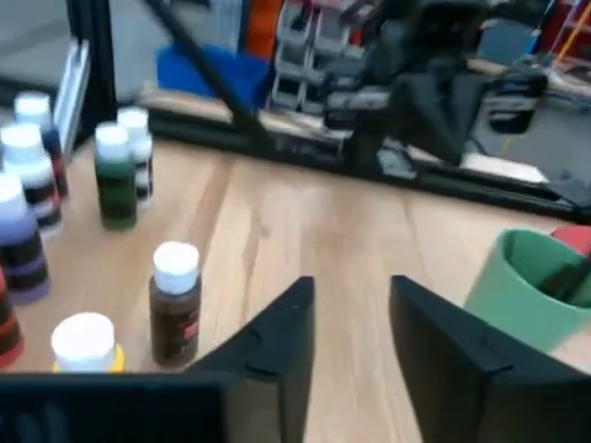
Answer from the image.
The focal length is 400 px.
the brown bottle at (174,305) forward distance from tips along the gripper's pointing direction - 4.8 inches.
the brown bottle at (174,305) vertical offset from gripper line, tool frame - Down by 3.2 inches.
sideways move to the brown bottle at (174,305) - Left by 3.8 inches.
